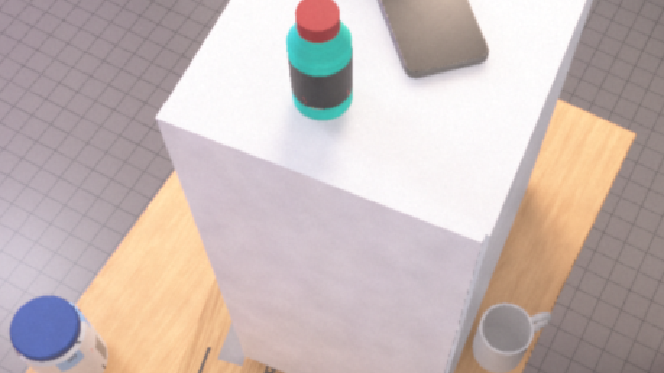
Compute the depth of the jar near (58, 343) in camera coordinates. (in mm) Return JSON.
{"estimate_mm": 1058}
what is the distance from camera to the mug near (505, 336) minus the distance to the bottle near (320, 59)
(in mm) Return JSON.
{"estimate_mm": 561}
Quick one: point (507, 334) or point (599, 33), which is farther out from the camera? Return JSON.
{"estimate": "point (599, 33)"}
